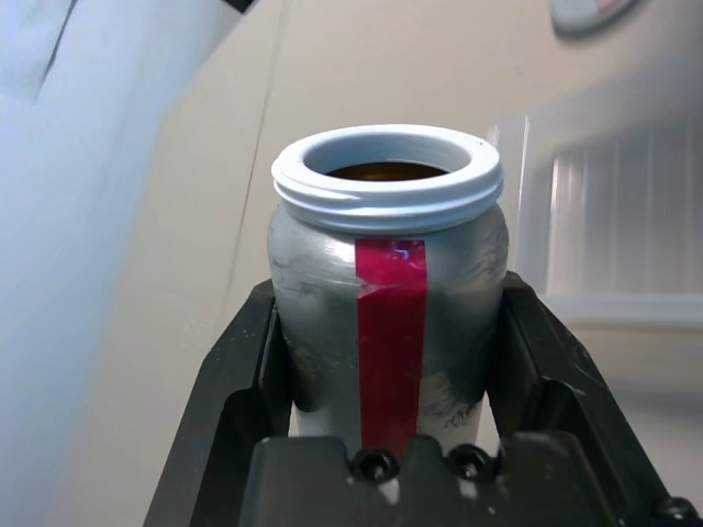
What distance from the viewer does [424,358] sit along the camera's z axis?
3.28 inches

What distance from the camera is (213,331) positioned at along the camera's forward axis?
0.479m

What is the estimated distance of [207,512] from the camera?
6.3cm

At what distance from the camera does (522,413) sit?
84 mm

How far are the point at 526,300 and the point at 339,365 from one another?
44mm

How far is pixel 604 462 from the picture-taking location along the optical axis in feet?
0.212

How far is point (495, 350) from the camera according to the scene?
99 mm

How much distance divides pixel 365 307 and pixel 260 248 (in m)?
0.398

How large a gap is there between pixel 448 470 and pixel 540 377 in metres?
0.030

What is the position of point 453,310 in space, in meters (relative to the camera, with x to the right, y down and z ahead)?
(0.018, 0.008, 0.080)

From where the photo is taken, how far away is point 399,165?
0.337 feet

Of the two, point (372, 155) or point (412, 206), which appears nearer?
point (412, 206)

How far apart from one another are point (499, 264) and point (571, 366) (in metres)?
0.023

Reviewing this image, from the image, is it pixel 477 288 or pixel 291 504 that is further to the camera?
pixel 477 288

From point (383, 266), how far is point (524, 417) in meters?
0.041

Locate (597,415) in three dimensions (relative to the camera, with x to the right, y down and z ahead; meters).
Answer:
(0.039, 0.025, 0.070)

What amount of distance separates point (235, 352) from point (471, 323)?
47 mm

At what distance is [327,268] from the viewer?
0.077m

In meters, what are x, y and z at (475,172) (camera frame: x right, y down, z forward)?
(0.021, -0.017, 0.077)

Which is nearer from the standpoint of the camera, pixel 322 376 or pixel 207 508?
pixel 207 508

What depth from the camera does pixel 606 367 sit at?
184 millimetres
